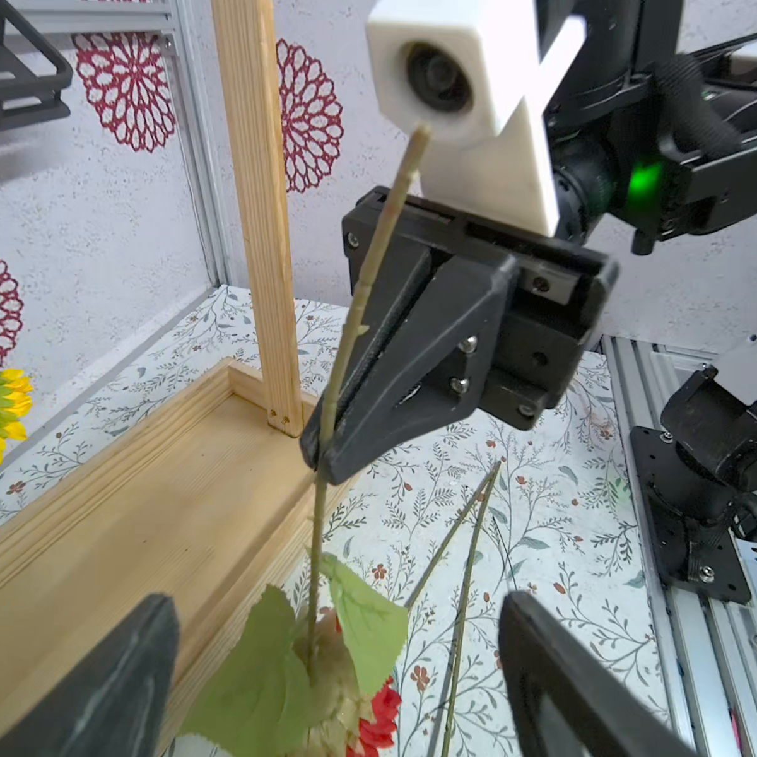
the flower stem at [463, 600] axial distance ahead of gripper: 19.3cm
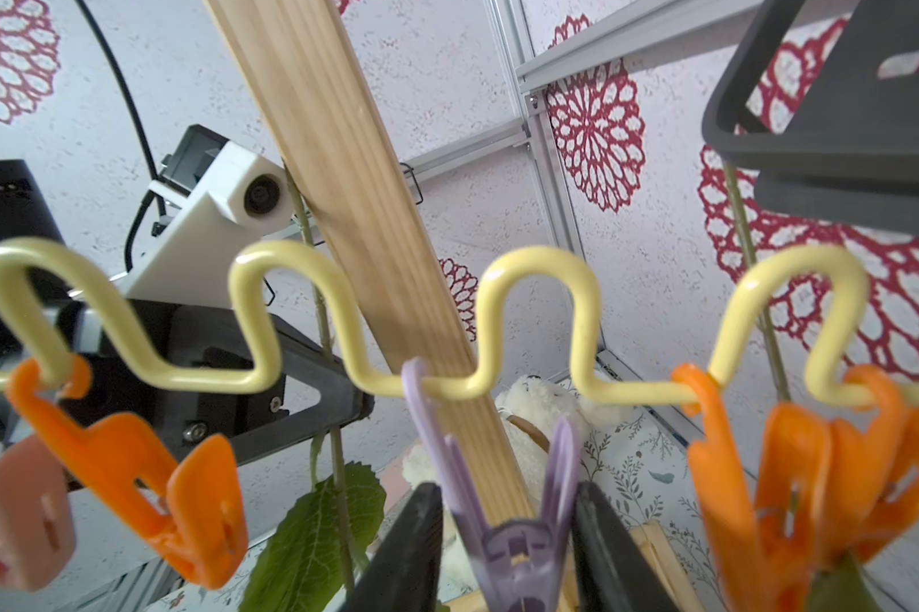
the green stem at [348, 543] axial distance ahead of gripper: 3.4cm
